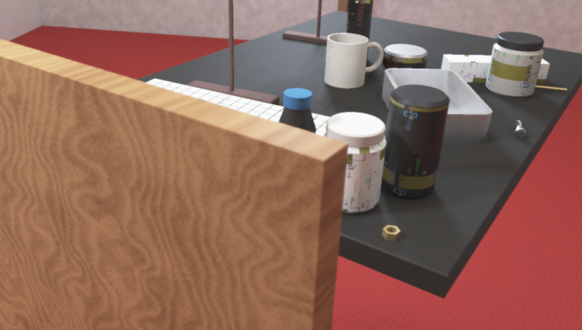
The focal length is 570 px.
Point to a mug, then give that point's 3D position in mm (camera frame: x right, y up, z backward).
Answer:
(348, 60), at (100, 181, -986)

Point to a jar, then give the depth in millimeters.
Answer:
[360, 158], 605 millimeters

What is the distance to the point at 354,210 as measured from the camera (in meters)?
0.635

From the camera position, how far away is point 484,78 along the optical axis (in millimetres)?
1058

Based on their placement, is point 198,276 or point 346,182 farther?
point 346,182

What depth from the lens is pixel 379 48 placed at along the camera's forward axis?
3.371 feet

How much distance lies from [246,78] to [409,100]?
1.547 feet

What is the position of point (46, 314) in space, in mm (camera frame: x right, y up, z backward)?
(-178, -108, -415)

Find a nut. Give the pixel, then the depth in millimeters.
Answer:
[391, 232], 598 millimeters

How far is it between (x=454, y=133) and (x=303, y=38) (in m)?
0.548

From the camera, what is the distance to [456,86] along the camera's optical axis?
3.114 ft

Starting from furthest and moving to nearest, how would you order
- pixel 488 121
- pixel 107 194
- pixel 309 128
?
pixel 488 121, pixel 309 128, pixel 107 194

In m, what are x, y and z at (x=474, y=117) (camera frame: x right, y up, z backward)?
(0.258, 0.067, -0.802)

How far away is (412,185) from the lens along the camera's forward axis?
663 millimetres

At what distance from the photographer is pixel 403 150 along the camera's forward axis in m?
0.647

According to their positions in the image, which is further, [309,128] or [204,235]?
[309,128]

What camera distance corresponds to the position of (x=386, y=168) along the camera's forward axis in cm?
67.6

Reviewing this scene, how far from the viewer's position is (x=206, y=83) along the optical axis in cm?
97.0

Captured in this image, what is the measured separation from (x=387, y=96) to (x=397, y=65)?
180mm

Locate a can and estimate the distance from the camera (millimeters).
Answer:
(404, 56), 1080 millimeters

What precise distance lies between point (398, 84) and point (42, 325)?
2.348 feet
